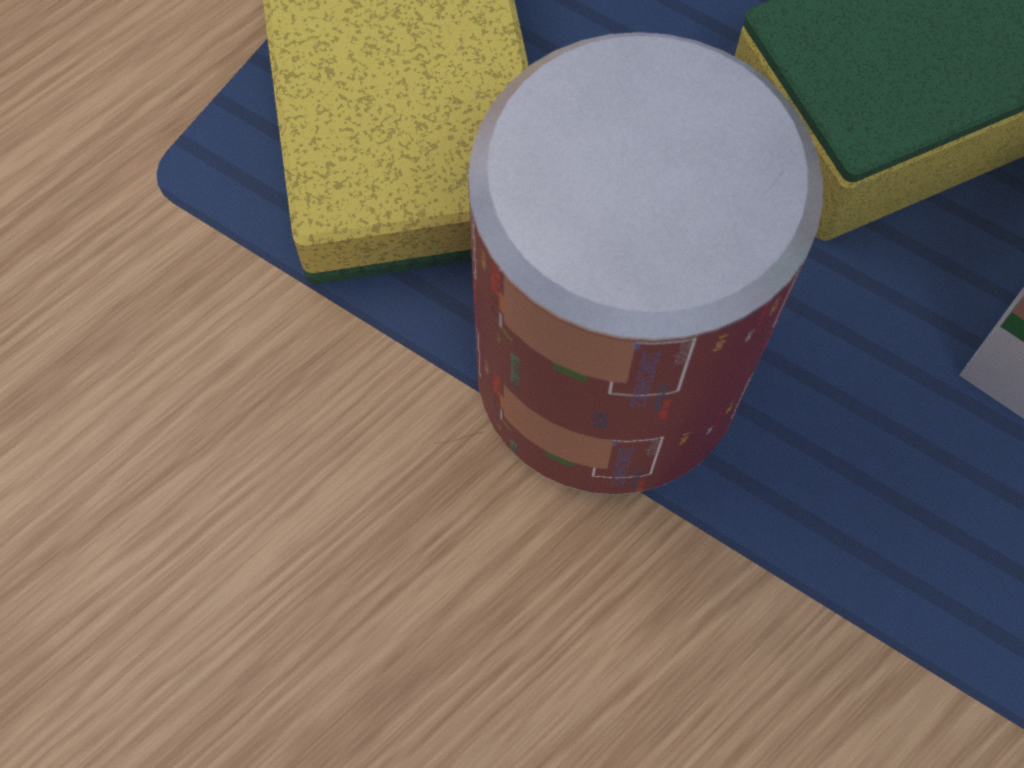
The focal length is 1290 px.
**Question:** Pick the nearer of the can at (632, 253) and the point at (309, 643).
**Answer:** The can at (632, 253).

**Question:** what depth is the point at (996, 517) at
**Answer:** ~353 mm.

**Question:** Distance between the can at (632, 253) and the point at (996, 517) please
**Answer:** ~156 mm.

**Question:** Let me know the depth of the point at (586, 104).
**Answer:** ~272 mm.

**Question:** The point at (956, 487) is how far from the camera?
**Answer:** ~356 mm.

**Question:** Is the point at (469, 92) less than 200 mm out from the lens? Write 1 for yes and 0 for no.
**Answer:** 0

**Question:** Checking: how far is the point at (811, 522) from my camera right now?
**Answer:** ~352 mm.

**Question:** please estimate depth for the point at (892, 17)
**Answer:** ~367 mm.

